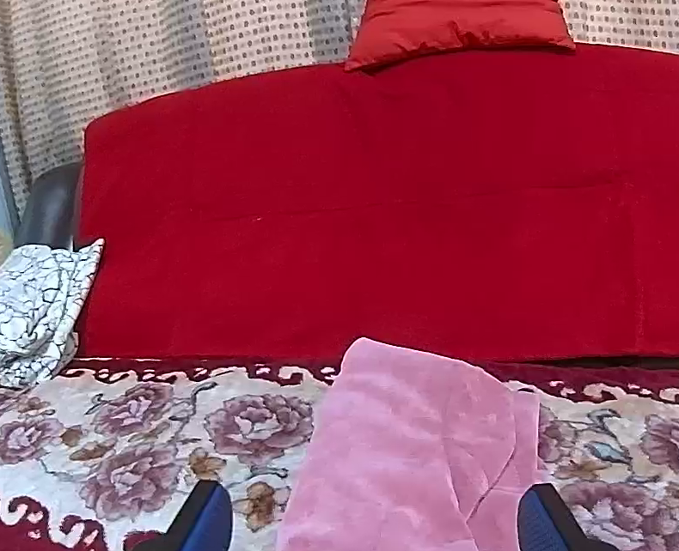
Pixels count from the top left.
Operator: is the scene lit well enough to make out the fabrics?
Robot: Yes, the lighting is bright enough to see the fabrics and their patterns clearly.
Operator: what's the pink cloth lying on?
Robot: It's lying on the floral-patterned cover on the seat.
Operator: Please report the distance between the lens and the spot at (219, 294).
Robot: 87.4 cm.
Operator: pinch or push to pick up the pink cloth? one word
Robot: Pinch
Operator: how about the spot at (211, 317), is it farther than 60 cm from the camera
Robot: Yes.
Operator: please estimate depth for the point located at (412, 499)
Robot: 35.4 cm.
